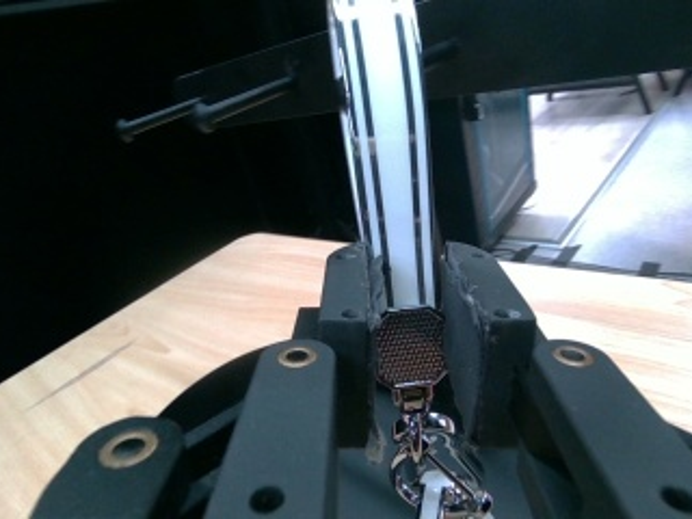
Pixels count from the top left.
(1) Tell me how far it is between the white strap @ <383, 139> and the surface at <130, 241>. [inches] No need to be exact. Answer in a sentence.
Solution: A straight line from the white strap @ <383, 139> to the surface at <130, 241> would be 47 in long.
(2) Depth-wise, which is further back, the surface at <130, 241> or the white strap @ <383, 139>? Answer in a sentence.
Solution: Between the surface at <130, 241> and the white strap @ <383, 139>, the object deeper in the scene is the surface at <130, 241>.
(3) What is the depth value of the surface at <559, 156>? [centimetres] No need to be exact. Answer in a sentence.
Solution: In this image, the depth of the surface at <559, 156> is roughly 239 cm.
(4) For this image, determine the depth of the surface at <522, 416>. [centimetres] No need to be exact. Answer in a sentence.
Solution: Measured from the camera, the surface at <522, 416> is 8 cm away.
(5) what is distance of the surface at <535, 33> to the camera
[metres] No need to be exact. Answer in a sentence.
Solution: The depth of the surface at <535, 33> is 0.10 m.
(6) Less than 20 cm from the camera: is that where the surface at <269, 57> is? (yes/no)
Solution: Yes
